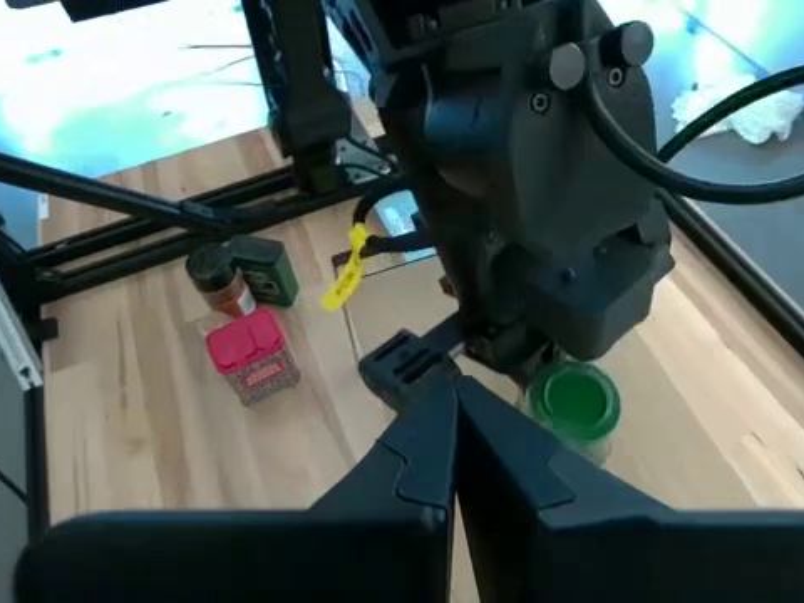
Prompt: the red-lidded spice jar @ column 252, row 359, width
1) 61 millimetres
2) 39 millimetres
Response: 1)

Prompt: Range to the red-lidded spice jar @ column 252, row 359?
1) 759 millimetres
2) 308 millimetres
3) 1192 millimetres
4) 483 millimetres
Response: 4)

